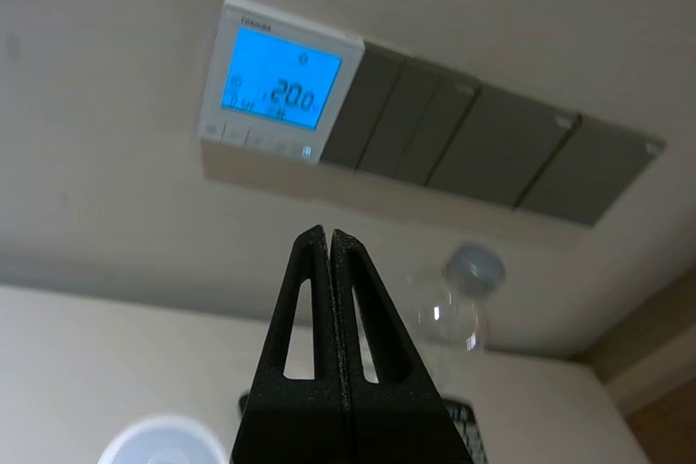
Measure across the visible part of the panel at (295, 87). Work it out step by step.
True span ≈ 8.7 cm
Edges: (209, 66), (344, 100)
Span in pixels = √((344 - 209)² + (100 - 66)²) = 139 px
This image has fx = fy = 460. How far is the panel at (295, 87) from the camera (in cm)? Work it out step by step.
Distance = focal length × true span / span in pixels = 460 × 8.7 / 139 = 28.8 cm
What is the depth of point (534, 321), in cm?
50.3
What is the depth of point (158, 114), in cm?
31.1
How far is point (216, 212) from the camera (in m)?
0.372
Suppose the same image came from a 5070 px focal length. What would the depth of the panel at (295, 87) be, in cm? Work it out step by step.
Distance = focal length × true span / span in pixels = 5070 × 8.7 / 139 = 317.3 cm
